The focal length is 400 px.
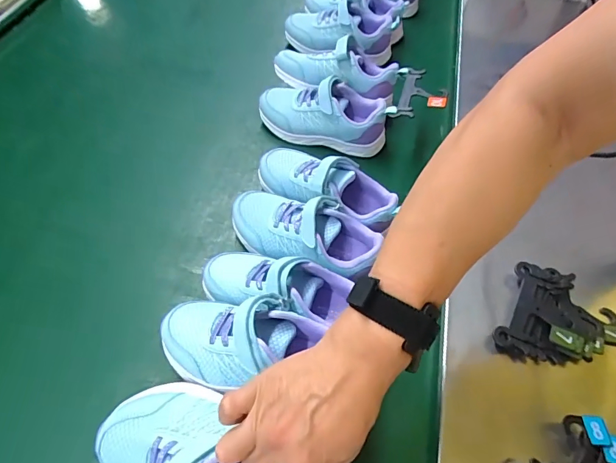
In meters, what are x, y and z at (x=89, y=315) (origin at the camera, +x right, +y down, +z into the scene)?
(-0.258, 0.099, 0.479)

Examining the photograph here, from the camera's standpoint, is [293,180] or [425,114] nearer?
[293,180]

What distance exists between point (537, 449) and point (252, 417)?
322 mm

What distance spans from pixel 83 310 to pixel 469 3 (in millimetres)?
927

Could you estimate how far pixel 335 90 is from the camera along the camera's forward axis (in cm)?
57.3

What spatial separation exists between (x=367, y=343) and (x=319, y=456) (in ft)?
0.250

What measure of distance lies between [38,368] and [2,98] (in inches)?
18.22

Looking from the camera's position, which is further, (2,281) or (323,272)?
(2,281)

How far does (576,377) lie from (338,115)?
0.411m

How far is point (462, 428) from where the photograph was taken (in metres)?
0.440

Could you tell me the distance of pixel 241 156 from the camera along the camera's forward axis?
589mm

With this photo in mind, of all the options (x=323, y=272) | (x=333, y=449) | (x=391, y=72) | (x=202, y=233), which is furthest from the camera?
(x=391, y=72)

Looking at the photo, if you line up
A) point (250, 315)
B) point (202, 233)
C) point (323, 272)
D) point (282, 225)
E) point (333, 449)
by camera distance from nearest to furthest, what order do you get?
point (333, 449), point (250, 315), point (323, 272), point (282, 225), point (202, 233)

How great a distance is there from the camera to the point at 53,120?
624 mm

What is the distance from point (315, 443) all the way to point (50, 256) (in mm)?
385

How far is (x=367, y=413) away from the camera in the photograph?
0.864 ft

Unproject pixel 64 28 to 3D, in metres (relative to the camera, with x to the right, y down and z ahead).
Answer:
(-0.433, -0.362, 0.721)

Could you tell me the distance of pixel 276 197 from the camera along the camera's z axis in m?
0.479

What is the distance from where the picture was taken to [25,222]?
50.3cm

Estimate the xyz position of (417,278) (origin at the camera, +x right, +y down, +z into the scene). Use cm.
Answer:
(6.9, 3.0, 25.7)

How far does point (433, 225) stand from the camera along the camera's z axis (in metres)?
0.265

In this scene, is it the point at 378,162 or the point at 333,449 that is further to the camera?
the point at 378,162

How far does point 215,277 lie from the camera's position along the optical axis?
0.424 metres
